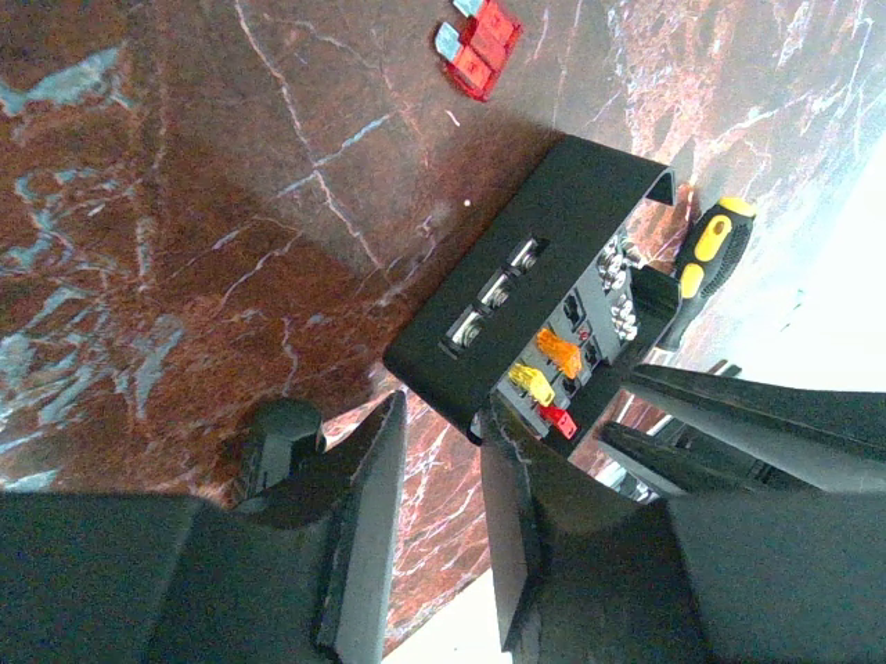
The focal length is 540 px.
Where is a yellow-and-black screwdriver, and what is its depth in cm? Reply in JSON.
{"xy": [715, 245], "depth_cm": 25.2}
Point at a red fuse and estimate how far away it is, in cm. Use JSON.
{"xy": [555, 415], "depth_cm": 17.5}
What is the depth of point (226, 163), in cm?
9.2
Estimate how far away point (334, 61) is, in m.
0.096
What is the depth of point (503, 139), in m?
0.138
